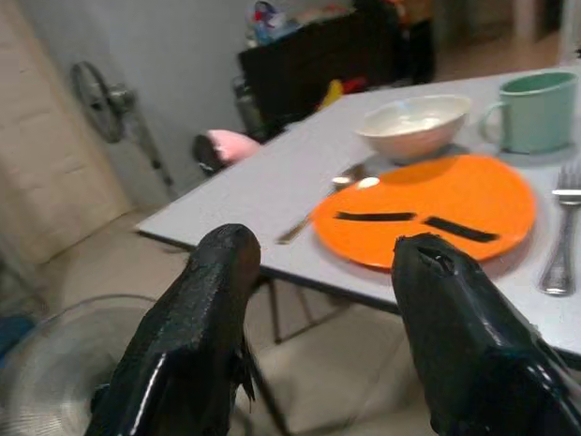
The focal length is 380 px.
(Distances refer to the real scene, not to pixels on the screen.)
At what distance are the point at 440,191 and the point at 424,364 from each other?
41.0 centimetres

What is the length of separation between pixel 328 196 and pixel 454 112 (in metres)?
0.213

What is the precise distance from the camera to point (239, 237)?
0.298ft

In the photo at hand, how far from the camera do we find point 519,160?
46.4cm

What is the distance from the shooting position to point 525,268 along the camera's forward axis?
1.034 ft

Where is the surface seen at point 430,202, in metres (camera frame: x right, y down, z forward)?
(0.163, -0.018, 0.440)

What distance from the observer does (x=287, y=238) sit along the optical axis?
0.479 meters

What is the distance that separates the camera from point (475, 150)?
0.519 meters

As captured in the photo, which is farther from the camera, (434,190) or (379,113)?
(379,113)

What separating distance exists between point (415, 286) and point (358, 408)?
1010 millimetres

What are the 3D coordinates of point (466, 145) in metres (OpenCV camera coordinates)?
(0.251, -0.103, 0.539)

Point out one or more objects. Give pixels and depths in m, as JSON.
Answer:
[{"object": "silver spoon", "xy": [295, 230], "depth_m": 0.490}, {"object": "silver fork", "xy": [562, 232], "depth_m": 0.336}]

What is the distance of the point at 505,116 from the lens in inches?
18.21

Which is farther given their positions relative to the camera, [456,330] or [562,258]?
[562,258]

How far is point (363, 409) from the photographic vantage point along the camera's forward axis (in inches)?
37.76

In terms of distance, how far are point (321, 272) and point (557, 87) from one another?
1.130 ft

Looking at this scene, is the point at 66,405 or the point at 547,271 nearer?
the point at 547,271

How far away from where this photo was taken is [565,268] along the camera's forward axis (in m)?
0.301
